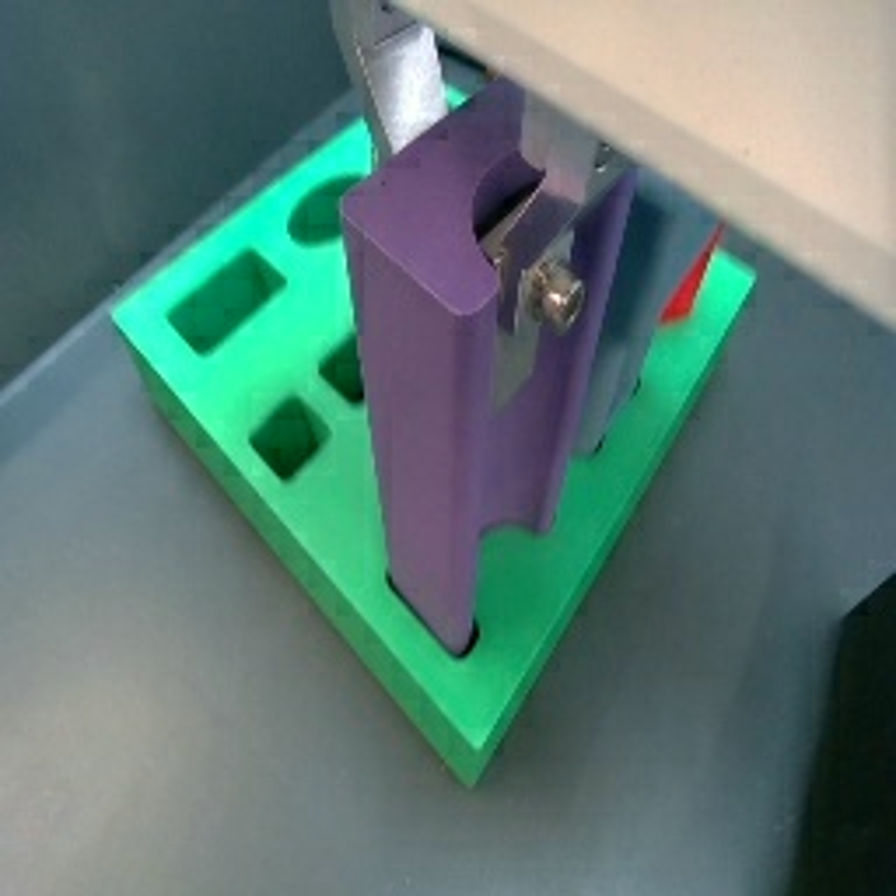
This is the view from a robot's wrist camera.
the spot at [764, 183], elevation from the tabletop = 19.7 cm
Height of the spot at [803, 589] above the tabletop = 0.0 cm
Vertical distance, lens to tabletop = 23.5 cm
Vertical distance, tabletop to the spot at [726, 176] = 19.5 cm
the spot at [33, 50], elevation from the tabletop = 9.5 cm
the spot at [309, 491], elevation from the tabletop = 5.0 cm
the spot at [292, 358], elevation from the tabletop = 5.2 cm
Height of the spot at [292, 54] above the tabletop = 3.6 cm
